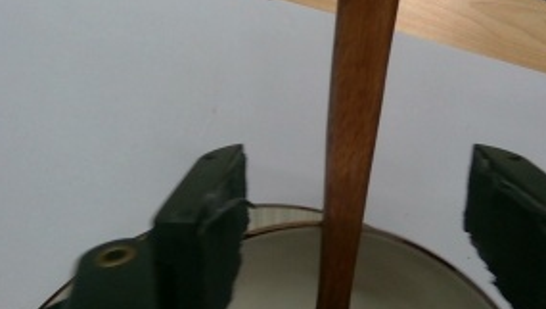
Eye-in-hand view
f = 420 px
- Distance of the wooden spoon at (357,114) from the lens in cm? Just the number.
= 8.5
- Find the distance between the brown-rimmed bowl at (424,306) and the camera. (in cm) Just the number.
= 11.7
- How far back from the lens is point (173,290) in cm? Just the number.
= 7.3
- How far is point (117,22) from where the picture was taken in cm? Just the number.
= 24.7
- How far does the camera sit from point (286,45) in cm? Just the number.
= 24.0
